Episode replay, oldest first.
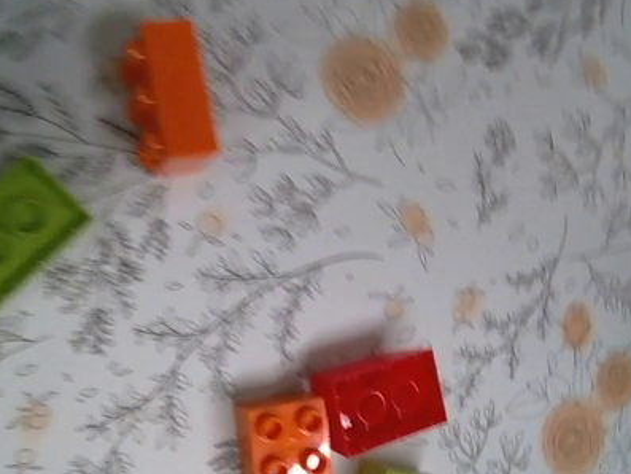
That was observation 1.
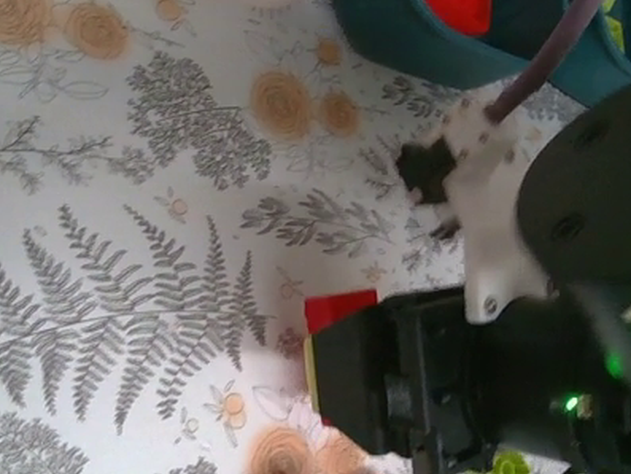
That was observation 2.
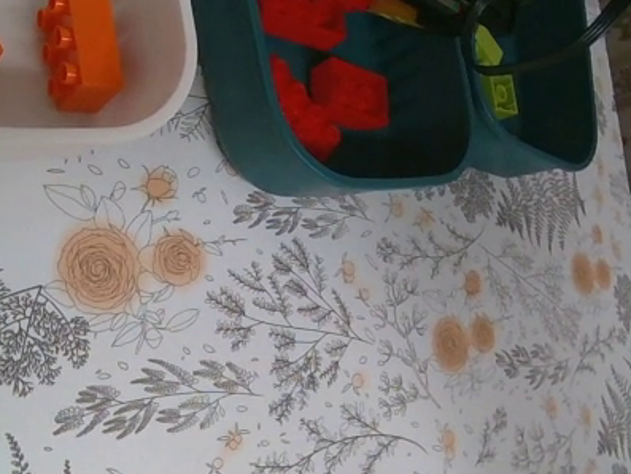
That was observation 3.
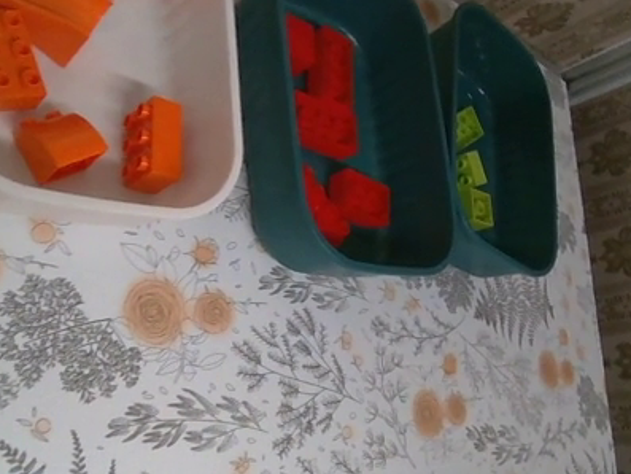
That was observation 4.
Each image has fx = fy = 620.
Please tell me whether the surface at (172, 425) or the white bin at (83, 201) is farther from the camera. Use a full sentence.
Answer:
Of the surface at (172, 425) and the white bin at (83, 201), the more distant from the viewpoint is the surface at (172, 425).
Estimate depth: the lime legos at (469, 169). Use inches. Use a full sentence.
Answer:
The lime legos at (469, 169) is at a depth of 23.0in.
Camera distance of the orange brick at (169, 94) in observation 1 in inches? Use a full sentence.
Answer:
The orange brick at (169, 94) in observation 1 sits 8.3in from the camera.
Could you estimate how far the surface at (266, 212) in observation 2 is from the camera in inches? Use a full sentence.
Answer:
The surface at (266, 212) in observation 2 appears at a camera distance of 13.1in.
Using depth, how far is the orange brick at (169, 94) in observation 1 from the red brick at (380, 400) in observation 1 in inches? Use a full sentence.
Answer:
The straight-line distance between the orange brick at (169, 94) in observation 1 and the red brick at (380, 400) in observation 1 is 5.5in.
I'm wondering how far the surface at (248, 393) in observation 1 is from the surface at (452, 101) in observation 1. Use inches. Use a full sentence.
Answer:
The Euclidean distance from the surface at (452, 101) in observation 1 to the surface at (248, 393) in observation 1 measures 6.5in.
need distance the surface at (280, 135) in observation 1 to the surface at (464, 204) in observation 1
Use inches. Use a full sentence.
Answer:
The estimated distance from the surface at (464, 204) in observation 1 to the surface at (280, 135) in observation 1 is 3.7in.
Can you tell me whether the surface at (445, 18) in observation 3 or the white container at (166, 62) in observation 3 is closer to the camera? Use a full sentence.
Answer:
Comparing how far the surface at (445, 18) in observation 3 and the white container at (166, 62) in observation 3 are from the camera, the nearer is the white container at (166, 62) in observation 3.
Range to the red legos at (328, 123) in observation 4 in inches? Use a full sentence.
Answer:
Looking through the camera, the red legos at (328, 123) in observation 4 is about 18.7in away.
